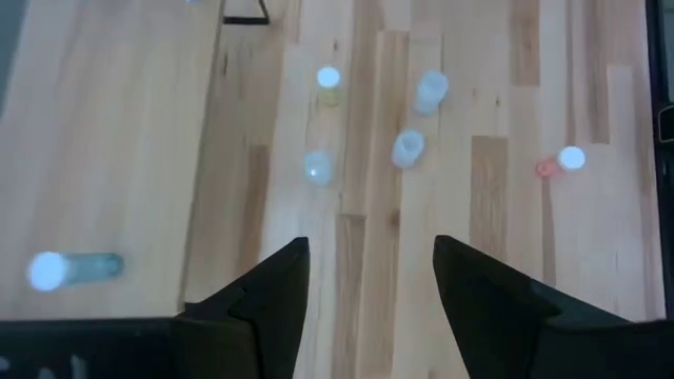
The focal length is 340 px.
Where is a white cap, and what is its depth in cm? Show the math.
Position in the image: (572, 156)
Endpoints: (557, 158), (585, 158)
Apparent size = 585 - 557 = 28 px
True size ≈ 2.9 cm
Depth = focal length × true size / apparent size = 340 × 2.9 / 28 = 35.2 cm
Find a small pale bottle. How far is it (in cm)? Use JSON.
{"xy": [59, 270], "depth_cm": 23.8}
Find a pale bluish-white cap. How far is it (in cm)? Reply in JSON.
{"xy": [329, 77], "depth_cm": 40.7}
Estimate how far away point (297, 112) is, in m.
0.47
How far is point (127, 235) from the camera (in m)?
0.30
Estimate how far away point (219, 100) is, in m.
0.47
